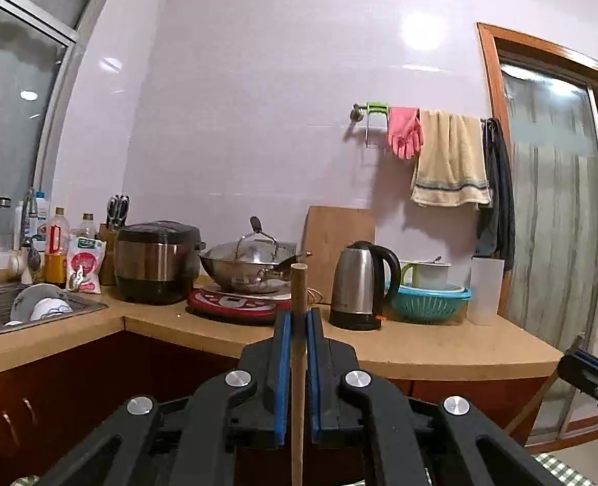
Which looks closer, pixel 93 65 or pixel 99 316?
pixel 99 316

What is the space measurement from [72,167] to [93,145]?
15.9 cm

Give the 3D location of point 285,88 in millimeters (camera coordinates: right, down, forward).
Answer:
(-58, -659, 1230)

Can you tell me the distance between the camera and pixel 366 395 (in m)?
0.07

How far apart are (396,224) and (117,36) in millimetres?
1582

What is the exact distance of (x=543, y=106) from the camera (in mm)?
1220

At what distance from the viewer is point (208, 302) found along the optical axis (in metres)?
0.80

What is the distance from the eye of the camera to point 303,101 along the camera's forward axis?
3.987 ft

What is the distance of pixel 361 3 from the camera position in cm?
116.8

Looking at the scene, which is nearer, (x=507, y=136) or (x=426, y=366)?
(x=426, y=366)

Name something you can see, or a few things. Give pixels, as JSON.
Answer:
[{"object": "round wooden chopstick", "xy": [298, 370]}]

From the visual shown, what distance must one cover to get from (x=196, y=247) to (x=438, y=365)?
784mm

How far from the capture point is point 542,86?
3.964 ft

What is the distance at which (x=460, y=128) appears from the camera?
3.296ft

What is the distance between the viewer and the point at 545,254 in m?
1.24

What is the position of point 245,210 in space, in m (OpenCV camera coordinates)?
(-0.215, -0.132, 1.258)

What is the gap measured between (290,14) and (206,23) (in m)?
0.46

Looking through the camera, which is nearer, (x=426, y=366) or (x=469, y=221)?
(x=426, y=366)
